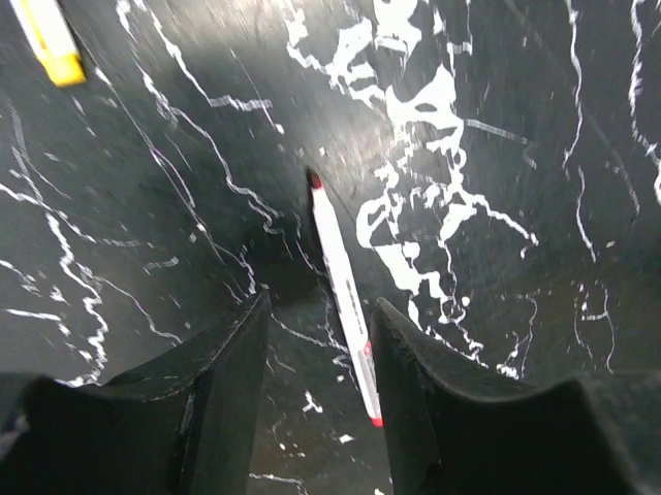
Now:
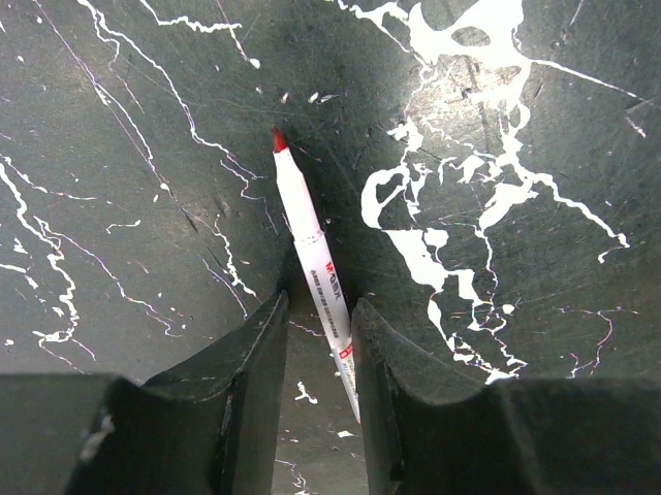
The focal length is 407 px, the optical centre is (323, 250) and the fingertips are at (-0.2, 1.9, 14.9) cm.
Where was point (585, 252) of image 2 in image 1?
[511, 250]
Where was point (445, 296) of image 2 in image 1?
[420, 297]
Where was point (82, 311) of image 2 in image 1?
[110, 353]
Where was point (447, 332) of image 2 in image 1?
[424, 327]
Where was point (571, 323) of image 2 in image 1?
[510, 307]
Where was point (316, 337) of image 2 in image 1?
[322, 346]
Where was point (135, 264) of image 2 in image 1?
[167, 298]
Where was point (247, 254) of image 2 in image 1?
[267, 279]
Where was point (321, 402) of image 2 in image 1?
[325, 410]
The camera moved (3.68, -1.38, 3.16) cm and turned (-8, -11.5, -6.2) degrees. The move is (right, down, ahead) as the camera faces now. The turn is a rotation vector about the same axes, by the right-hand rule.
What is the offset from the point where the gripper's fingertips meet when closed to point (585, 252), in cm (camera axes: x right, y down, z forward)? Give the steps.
Match in image 1: (511, 250)
Lens distortion: small
Corrected for the turn = (511, 250) rotated by (8, 11.5, 6.2) degrees = (626, 217)
Disparity in x = 626 − 585 = 41 px
Pixels from centre = 626 − 323 = 303 px
Depth = (focal length × move right − pixels from centre × move ahead) ÷ disparity = (407 × 3.68 − 303 × 3.16) ÷ 41 = (1497.76 − 957.48) ÷ 41 = 540.28 ÷ 41 = 13.2 cm
Right of the camera = (x − centre x) × depth ÷ focal length = (585 − 323) × 13.2 ÷ 407 = 8.5 cm
Down from the camera = (y − centre y) × depth ÷ focal length = (252 − 250) × 13.2 ÷ 407 = 0.1 cm
Offset = (right, down, depth) − fingertips = (8.5, 0.1, 13.2) − (-0.2, 1.9, 14.9) = (8.7, -1.8, -1.7) cm
Between the fingers? no
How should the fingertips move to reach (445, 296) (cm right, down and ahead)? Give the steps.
Match in image 1: (420, 297)
Lens distortion: small
Corrected for the turn = (420, 297) rotated by (8, 11.5, 6.2) degrees = (508, 257)
Disparity in x = 508 − 445 = 63 px
Pixels from centre = 508 − 323 = 185 px
Depth = (focal length × move right − pixels from centre × move ahead) ÷ disparity = (407 × 3.68 − 185 × 3.16) ÷ 63 = (1497.76 − 584.6) ÷ 63 = 913.16 ÷ 63 = 14.5 cm
Right of the camera = (x − centre x) × depth ÷ focal length = (445 − 323) × 14.5 ÷ 407 = 4.3 cm
Down from the camera = (y − centre y) × depth ÷ focal length = (296 − 250) × 14.5 ÷ 407 = 1.6 cm
Offset = (right, down, depth) − fingertips = (4.3, 1.6, 14.5) − (-0.2, 1.9, 14.9) = (4.5, -0.3, -0.4) cm
Between the fingers? maybe
